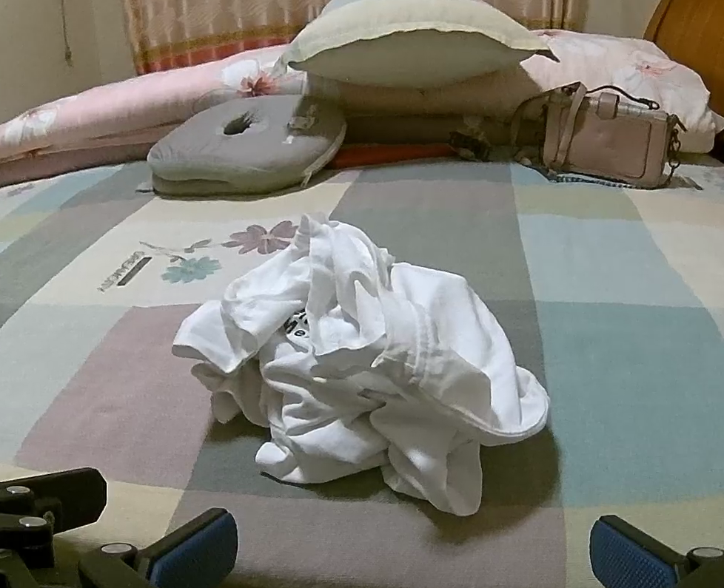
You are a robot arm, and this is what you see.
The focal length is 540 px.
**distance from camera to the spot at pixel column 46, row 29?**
I'd say 2.224 metres.

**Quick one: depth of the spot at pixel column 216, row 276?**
Looks like 0.604 metres.

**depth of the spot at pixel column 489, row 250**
0.596 metres or so.

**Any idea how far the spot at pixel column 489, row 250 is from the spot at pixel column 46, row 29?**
About 2.730 metres.

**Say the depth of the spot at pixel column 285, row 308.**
Estimated at 0.349 metres.

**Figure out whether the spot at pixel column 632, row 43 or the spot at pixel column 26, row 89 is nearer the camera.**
Going with the spot at pixel column 632, row 43.

